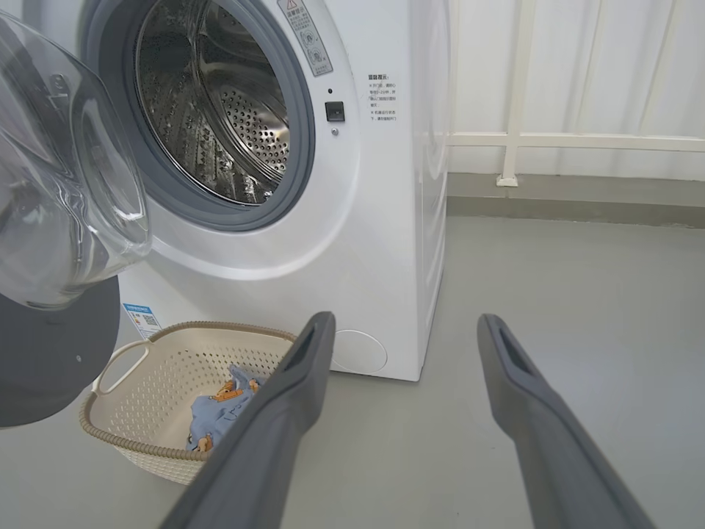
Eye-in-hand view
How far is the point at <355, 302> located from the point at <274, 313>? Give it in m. 0.152
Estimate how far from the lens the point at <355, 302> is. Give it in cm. 55.1
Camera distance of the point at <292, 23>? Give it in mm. 387
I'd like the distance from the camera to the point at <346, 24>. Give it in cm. 35.9
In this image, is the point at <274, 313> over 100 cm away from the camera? no
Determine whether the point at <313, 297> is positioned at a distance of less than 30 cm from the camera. no
